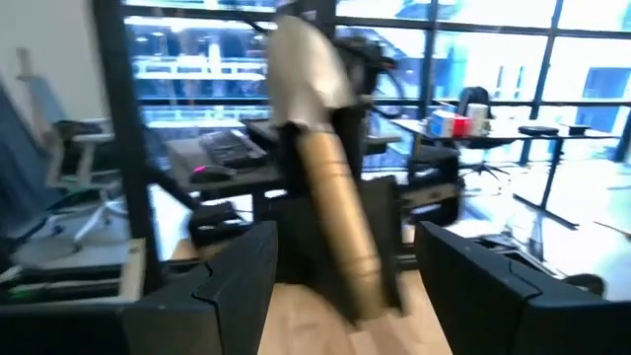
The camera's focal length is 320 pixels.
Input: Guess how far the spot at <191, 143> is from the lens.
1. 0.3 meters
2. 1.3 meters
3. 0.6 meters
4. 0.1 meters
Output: 2
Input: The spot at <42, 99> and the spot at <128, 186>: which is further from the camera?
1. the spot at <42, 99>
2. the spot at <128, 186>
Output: 1
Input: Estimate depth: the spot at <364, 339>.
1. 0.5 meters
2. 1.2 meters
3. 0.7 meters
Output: 1
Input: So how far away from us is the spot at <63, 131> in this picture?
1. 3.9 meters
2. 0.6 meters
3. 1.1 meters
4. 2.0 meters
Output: 4
